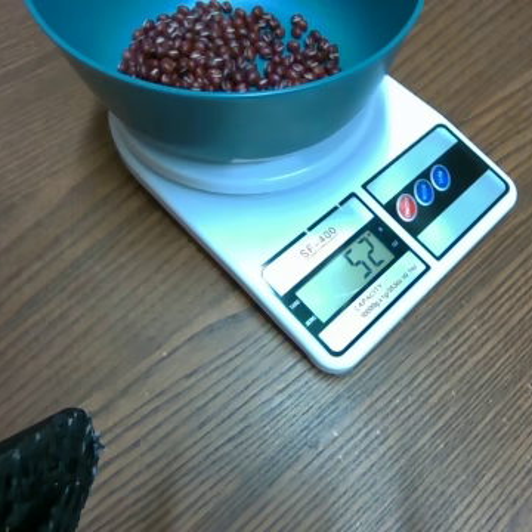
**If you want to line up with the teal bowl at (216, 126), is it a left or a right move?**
left

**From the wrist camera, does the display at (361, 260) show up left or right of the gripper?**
right

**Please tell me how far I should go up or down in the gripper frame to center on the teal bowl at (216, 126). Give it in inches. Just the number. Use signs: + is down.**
-1.6

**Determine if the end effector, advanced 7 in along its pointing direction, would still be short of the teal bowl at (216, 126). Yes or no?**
No.

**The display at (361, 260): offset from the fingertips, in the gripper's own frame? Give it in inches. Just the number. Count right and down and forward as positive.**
0.6, 1.1, 5.6

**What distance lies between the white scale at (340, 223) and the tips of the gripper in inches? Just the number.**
6.1

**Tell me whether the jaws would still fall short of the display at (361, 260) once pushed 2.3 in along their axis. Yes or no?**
Yes.

